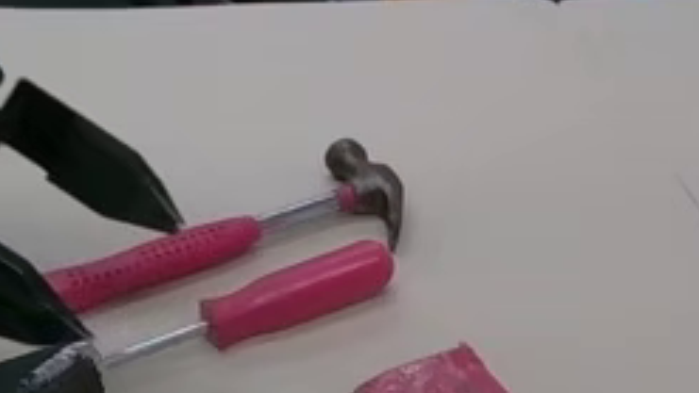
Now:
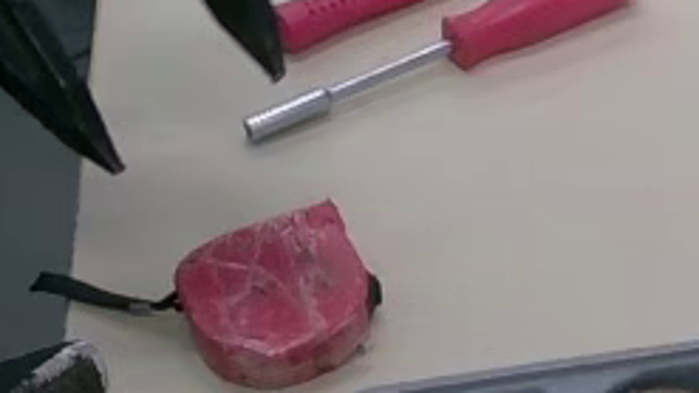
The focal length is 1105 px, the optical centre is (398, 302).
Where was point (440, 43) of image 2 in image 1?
[197, 323]
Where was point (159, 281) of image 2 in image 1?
out of view
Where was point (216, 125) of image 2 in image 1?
out of view
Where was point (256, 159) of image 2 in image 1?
out of view
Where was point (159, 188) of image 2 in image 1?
out of view
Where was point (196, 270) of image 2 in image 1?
out of view
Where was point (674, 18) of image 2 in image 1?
[425, 310]
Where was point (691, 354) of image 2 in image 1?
out of view
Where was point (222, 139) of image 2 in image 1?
out of view
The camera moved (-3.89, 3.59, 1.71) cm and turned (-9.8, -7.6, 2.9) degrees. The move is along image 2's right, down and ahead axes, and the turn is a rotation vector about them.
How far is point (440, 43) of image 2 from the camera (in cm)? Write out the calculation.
Same point in image 1: (197, 323)
Lens distortion: small
Corrected for the turn = (197, 323) rotated by (9.8, 7.6, -2.9) degrees = (341, 140)
Disparity in x = 341 - 440 = -99 px
Pixels from centre = 341 - 398 = -57 px
Depth = (focal length · move right - pixels from centre · move ahead) / disparity = (1105 · (-3.89) - (-57) · 1.71) / (-99) = (-4298.45 - (-97.47)) / (-99) = -4200.98 / (-99) = 42.4 cm
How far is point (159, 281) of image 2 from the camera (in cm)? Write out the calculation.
Same point in image 1: out of view, so can't triangulate
Depth by eye ≈ 36.8 cm
